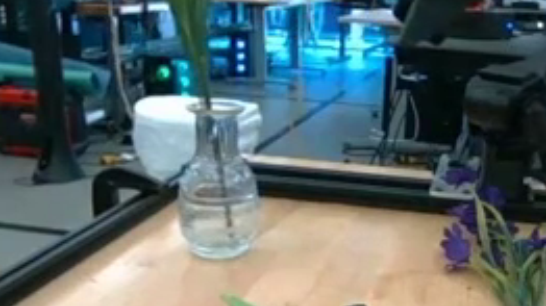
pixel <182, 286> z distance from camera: 558 mm
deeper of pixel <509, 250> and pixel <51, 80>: pixel <51, 80>
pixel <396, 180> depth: 809 mm
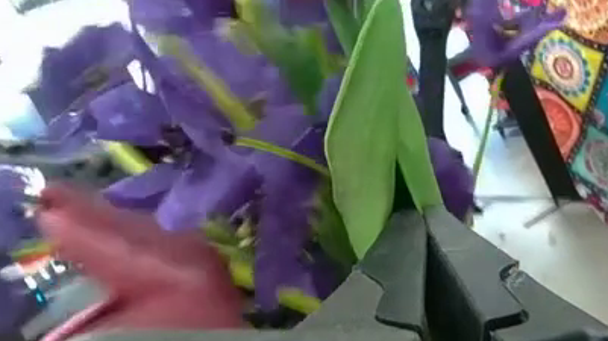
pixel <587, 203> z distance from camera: 2064 mm
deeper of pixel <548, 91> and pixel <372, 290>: pixel <548, 91>
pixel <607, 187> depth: 1933 mm
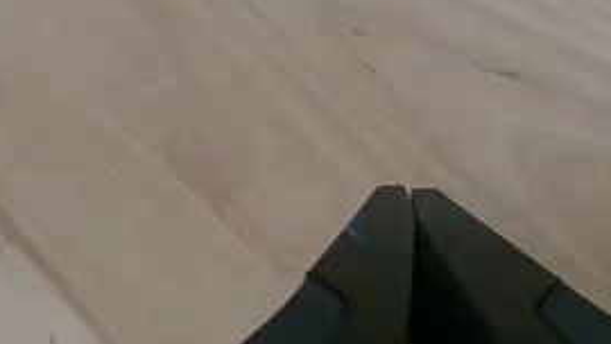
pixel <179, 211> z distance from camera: 193 mm
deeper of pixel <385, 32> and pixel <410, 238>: pixel <385, 32>
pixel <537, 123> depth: 150 mm
